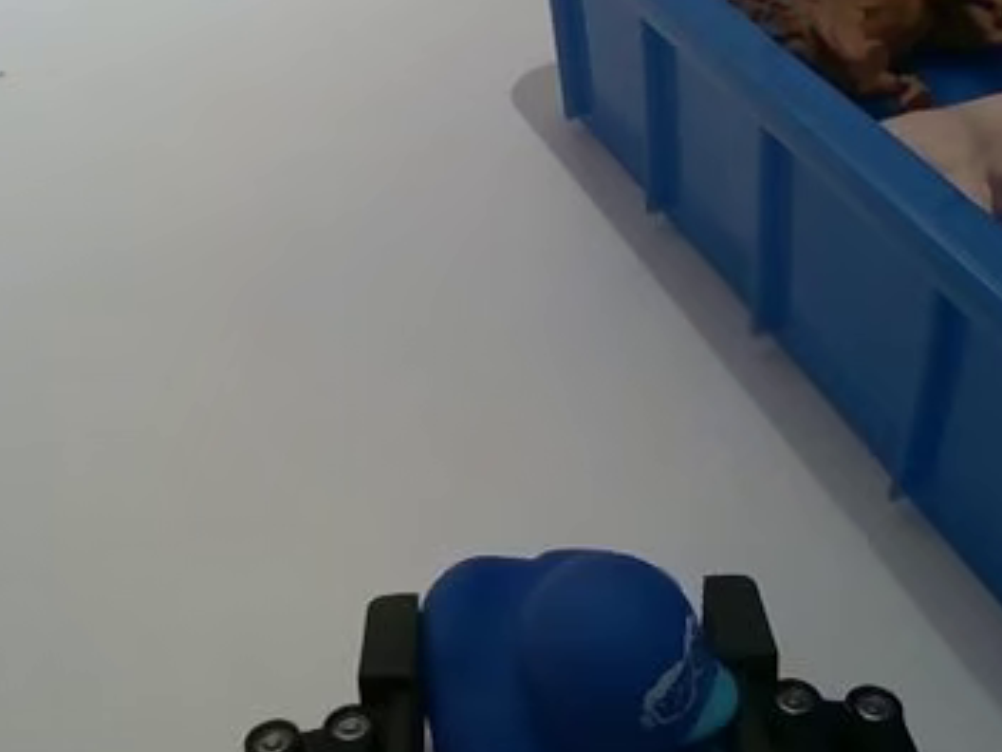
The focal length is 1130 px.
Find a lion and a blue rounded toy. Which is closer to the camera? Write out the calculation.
Lion: pixel (869, 12), depth ≈ 27.1 cm
Blue rounded toy: pixel (567, 699), depth ≈ 12.9 cm
Depths: 12.9 < 27.1
Closer: blue rounded toy
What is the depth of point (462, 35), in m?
0.324
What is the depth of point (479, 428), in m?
0.221
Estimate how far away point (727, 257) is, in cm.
24.1
